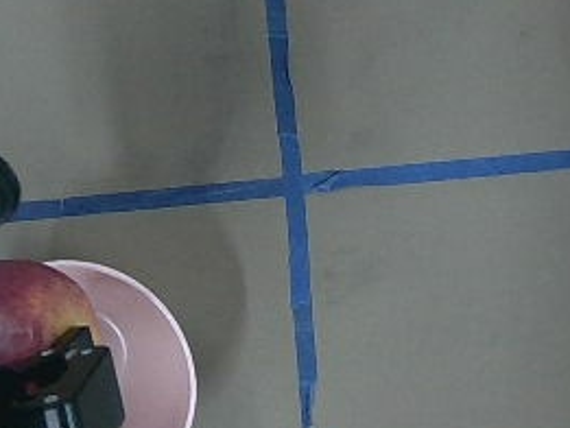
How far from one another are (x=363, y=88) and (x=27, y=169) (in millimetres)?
175

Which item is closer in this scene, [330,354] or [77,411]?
[77,411]

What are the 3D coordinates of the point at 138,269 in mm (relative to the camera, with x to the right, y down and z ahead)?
(-75, 28, 518)

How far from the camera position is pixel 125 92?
50.5cm

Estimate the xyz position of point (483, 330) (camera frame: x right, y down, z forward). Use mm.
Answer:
(101, 59, 537)

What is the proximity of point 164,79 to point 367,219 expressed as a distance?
0.412 ft

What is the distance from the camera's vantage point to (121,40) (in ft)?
1.642

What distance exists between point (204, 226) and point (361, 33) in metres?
0.126

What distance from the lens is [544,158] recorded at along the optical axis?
529 mm

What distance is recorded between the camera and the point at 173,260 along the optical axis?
1.702 ft

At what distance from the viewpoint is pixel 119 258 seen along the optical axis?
0.516 metres

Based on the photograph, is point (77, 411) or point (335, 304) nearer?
point (77, 411)

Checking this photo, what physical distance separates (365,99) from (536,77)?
8.8 centimetres

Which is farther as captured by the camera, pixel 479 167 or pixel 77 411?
pixel 479 167

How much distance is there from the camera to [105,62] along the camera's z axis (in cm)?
50.1

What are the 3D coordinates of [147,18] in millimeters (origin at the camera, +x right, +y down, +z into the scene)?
(-69, -98, 500)

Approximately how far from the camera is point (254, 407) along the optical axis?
533 millimetres

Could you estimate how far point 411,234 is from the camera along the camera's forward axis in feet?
1.731

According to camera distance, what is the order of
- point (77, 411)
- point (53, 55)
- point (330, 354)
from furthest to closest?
1. point (330, 354)
2. point (53, 55)
3. point (77, 411)

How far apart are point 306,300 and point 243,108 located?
0.340 feet

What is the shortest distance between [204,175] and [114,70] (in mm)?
70

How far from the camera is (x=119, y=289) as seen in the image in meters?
0.495

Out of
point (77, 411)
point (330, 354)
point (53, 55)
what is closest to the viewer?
point (77, 411)
